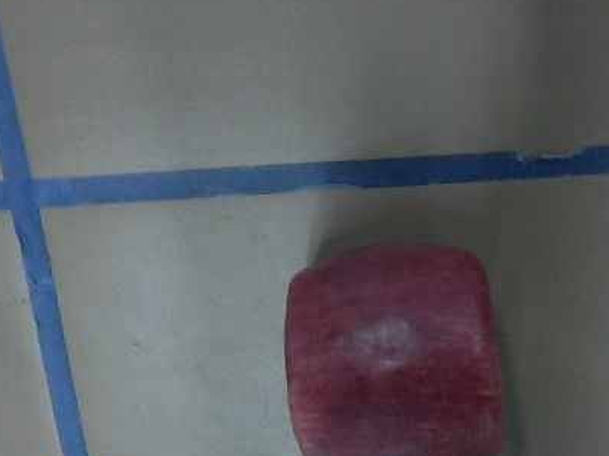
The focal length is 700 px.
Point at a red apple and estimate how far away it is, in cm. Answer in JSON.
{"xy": [392, 347], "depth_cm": 19.8}
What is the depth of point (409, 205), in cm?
24.9
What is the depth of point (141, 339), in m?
0.26
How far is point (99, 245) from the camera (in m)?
0.25
